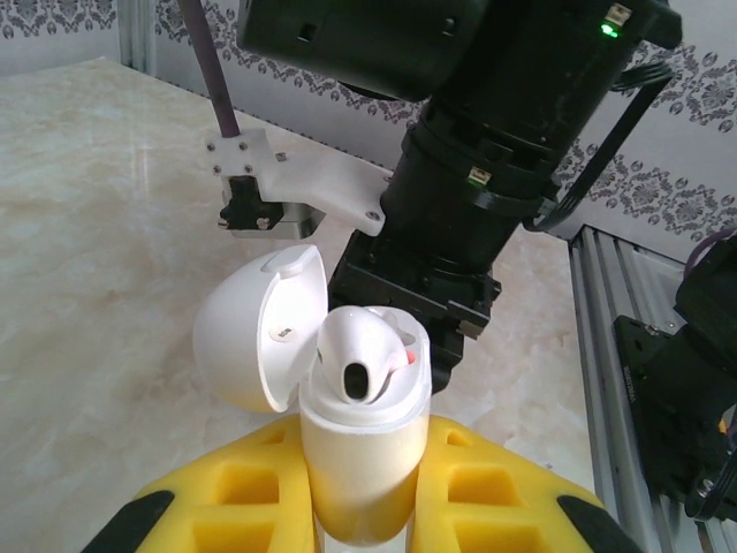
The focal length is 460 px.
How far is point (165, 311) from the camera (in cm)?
32.2
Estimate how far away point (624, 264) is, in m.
0.579
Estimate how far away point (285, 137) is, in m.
0.609
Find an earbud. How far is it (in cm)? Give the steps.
Location: (359, 348)
Opposite edges: (323, 323), (385, 380)
Apparent size = sqrt((385 - 323)^2 + (380 - 323)^2) = 84 px
Real size ≈ 1.2 cm
Distance = focal length * real size / apparent size = 460 * 1.2 / 84 = 6.6 cm
